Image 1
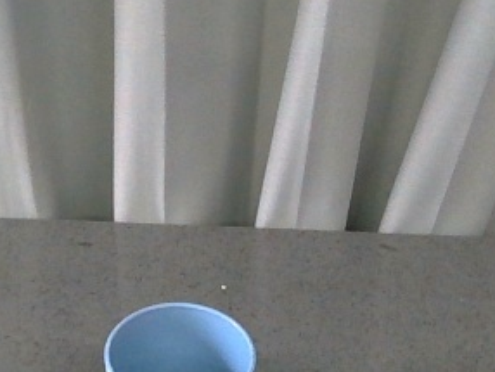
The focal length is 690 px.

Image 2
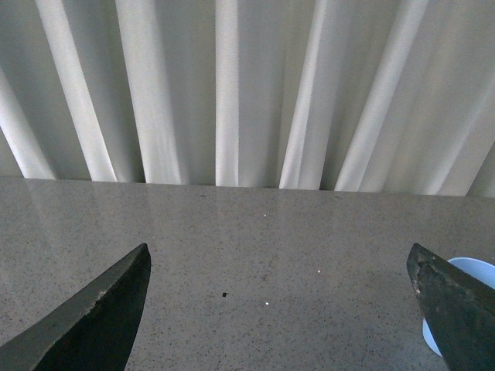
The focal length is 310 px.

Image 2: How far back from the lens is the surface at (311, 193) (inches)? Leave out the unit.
25

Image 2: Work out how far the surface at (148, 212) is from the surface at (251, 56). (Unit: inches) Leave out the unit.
13

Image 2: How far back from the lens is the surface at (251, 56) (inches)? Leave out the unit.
20

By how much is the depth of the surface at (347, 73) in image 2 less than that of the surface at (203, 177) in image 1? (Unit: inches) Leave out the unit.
4

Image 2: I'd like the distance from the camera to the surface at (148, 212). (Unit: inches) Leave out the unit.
23

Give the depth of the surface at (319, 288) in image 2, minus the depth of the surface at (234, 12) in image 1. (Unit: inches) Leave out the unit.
-6

